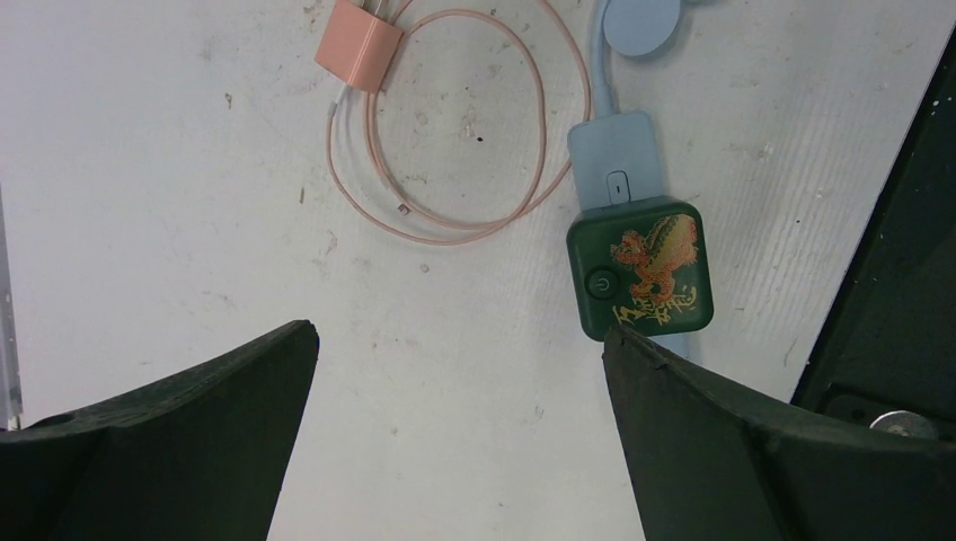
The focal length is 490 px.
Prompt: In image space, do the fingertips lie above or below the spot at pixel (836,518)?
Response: Above

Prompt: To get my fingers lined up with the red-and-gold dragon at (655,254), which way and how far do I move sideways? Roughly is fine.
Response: 3 in to the right

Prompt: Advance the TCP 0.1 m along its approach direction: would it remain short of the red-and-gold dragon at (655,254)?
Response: No

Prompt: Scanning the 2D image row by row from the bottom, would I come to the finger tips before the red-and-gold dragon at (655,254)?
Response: Yes

